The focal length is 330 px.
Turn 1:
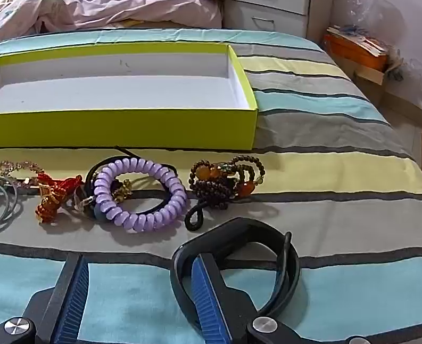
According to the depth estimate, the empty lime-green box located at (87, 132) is 22.6 cm from the camera.
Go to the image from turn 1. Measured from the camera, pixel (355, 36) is 134.8 cm away.
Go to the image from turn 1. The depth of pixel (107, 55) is 33.5 cm.
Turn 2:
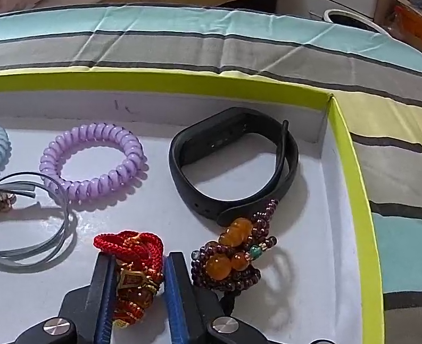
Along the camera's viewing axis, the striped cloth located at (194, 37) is 25.7 cm out.
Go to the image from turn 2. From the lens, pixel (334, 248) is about 14.0 cm away.
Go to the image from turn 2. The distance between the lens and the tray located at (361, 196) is 12.4 cm.
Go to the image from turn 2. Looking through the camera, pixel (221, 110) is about 17.5 cm away.
